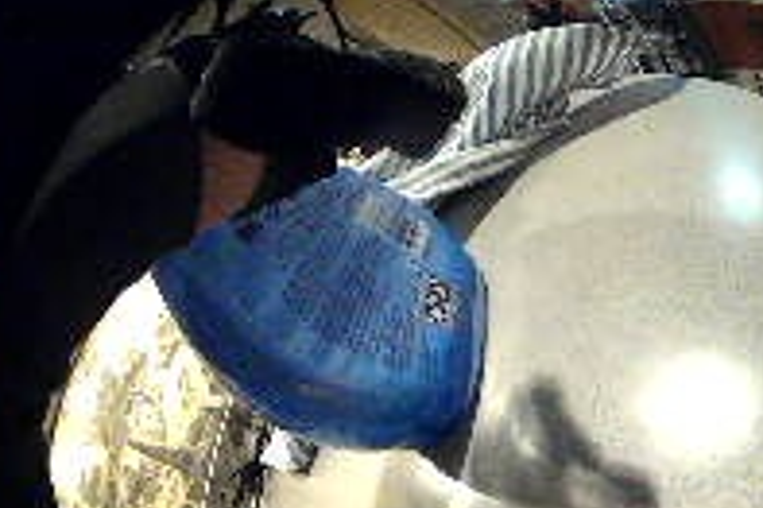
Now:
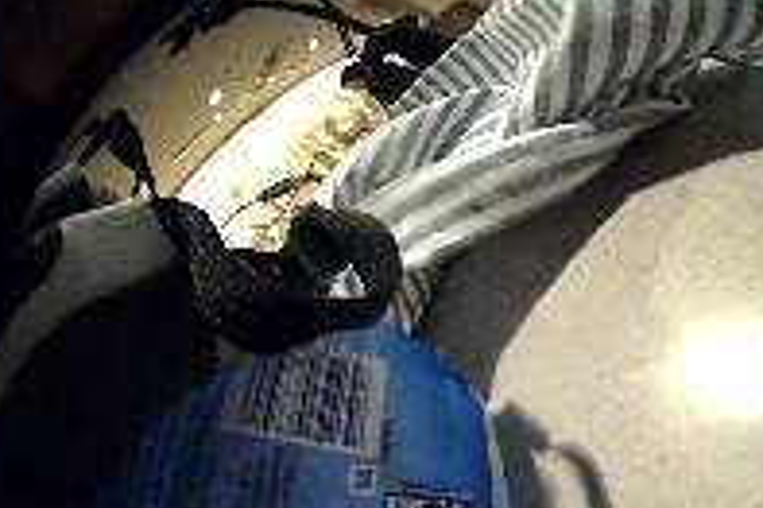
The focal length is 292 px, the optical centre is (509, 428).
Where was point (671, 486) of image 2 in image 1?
[530, 249]
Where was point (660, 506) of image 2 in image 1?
[525, 259]
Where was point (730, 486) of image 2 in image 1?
[557, 234]
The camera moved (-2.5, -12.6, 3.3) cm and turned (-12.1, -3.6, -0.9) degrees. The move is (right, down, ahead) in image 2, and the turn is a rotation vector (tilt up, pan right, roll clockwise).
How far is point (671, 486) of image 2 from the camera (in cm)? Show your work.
In image 1: (530, 249)
Lens distortion: too large to triangulate
Estimated depth ≈ 7.2 cm
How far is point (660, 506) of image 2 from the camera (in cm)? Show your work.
In image 1: (525, 259)
Lens distortion: too large to triangulate
Estimated depth ≈ 7.3 cm
